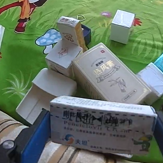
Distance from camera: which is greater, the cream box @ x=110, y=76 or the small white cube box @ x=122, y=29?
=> The small white cube box is further.
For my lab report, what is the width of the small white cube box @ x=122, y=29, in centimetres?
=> Something like 3.5 centimetres.
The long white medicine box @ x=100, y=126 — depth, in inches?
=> Somewhere near 4.0 inches.
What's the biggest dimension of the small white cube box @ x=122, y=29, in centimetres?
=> Approximately 5.8 centimetres.
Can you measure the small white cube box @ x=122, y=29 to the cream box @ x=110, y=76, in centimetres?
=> 10.6 centimetres or so.
